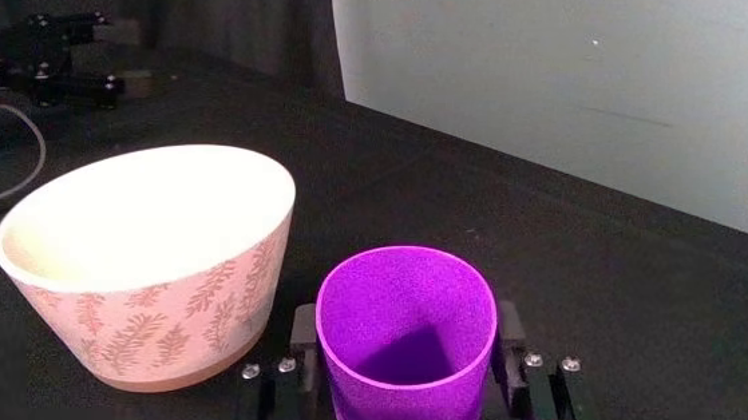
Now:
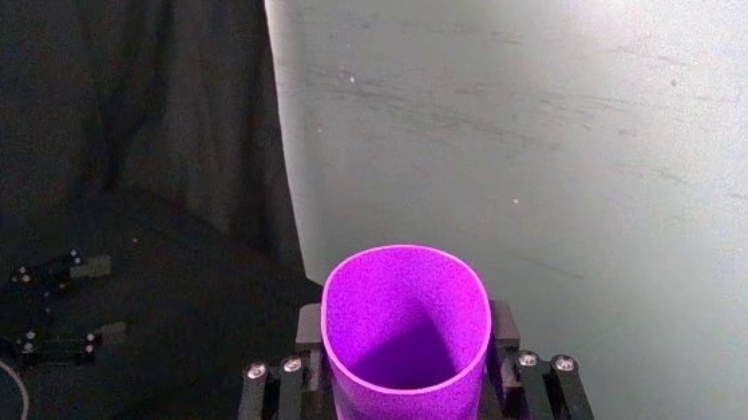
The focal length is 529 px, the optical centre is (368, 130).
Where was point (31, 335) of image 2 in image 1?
[45, 64]
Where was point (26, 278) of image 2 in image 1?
[43, 23]
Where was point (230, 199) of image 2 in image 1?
[276, 69]
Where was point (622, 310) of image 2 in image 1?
[721, 159]
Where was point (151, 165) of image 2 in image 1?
[194, 26]
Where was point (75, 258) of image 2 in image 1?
[99, 18]
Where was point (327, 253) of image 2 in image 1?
hidden
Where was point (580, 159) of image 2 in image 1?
out of view
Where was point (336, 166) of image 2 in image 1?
[389, 32]
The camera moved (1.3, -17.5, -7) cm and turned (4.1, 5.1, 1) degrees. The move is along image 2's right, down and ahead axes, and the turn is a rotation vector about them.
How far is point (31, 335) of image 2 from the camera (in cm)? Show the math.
Match in image 1: (45, 64)
Lens distortion: small
Without the rotation = (45, 64) rotated by (-4.1, -5.1, -1) degrees = (-22, 106)
Parallax in y = 106 - 335 = -229 px
Pixels from centre = 106 - 130 = -24 px
Depth = (focal length * move down - pixels from centre * move ahead) / parallax = (529 * (-17.5) - (-24) * (-7)) / (-229) = (-9257.5 - 168) / (-229) = -9425.5 / (-229) = 41.2 cm
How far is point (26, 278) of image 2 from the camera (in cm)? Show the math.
Match in image 1: (43, 23)
Lens distortion: small
Without the rotation = (43, 23) rotated by (-4.1, -5.1, -1) degrees = (-23, 63)
Parallax in y = 63 - 278 = -215 px
Pixels from centre = 63 - 130 = -67 px
Depth = (focal length * move down - pixels from centre * move ahead) / parallax = (529 * (-17.5) - (-67) * (-7)) / (-215) = (-9257.5 - 469) / (-215) = -9726.5 / (-215) = 45.2 cm
